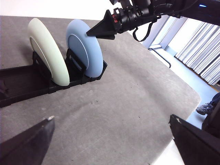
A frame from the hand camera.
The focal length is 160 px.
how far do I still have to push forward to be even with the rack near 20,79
Looks like 334 mm.
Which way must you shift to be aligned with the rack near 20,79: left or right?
Left, as far as I can tell.
